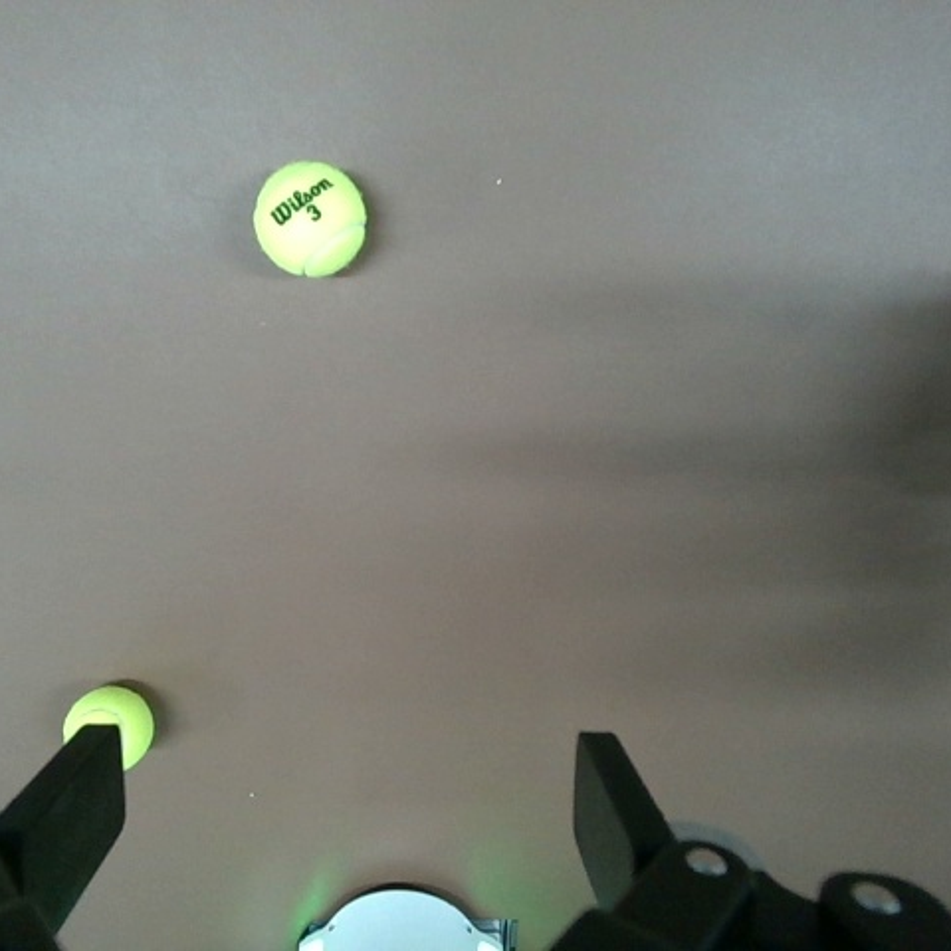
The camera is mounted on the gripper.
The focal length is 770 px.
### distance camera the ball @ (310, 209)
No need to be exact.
~18 in.

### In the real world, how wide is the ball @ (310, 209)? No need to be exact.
~3 in.

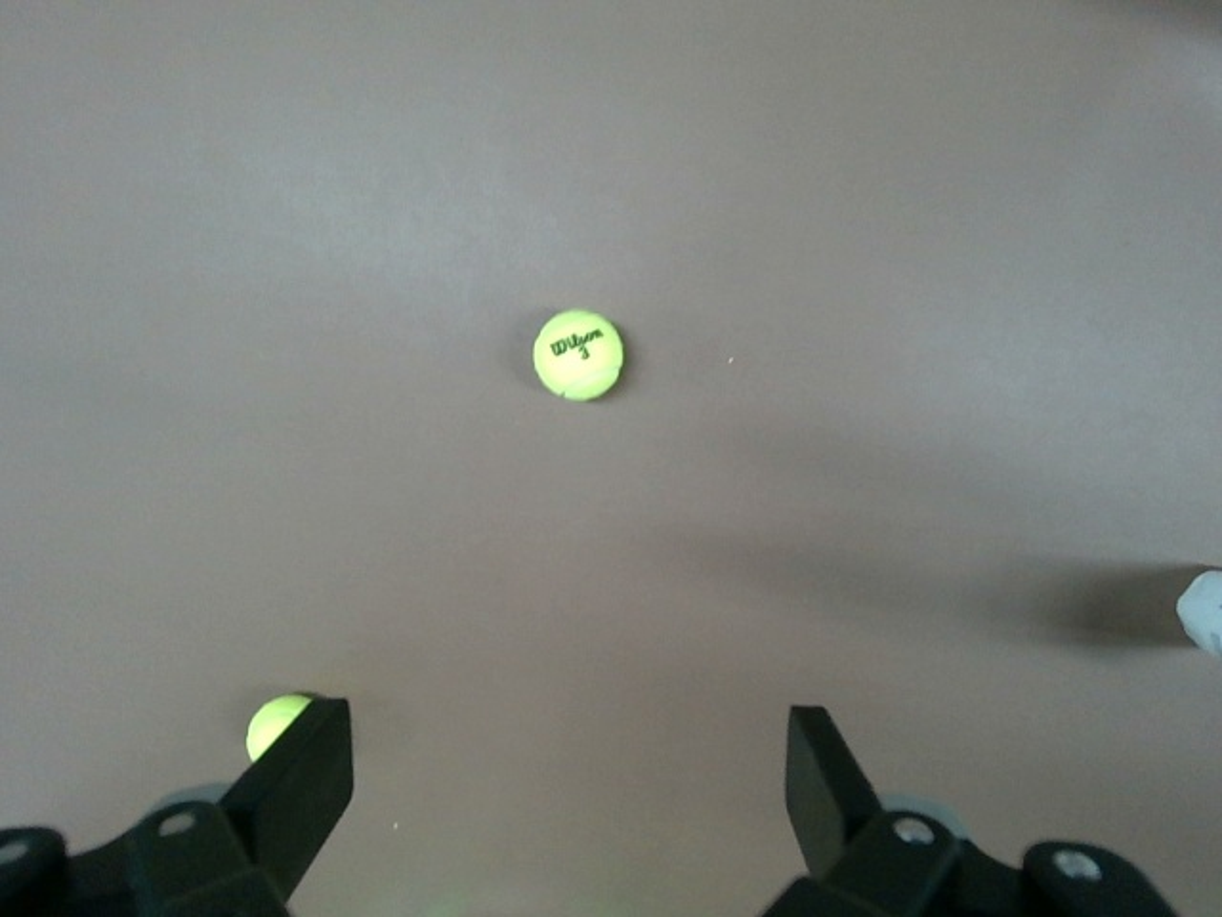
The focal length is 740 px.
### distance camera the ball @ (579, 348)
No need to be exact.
~22 in.

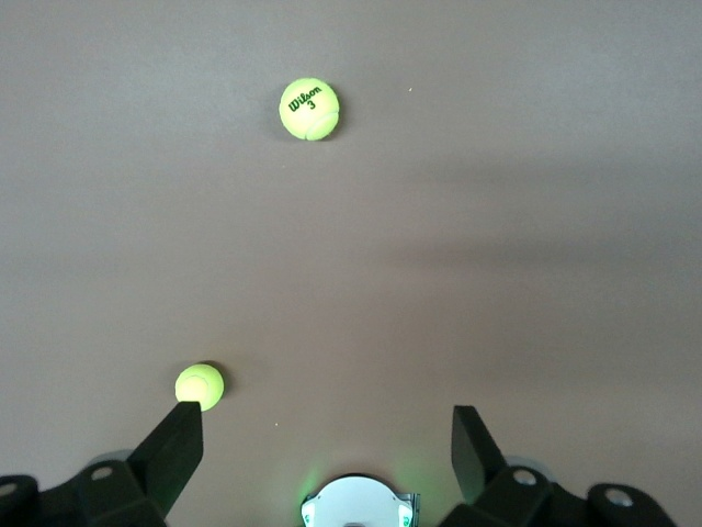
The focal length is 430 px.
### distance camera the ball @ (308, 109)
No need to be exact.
~19 in.

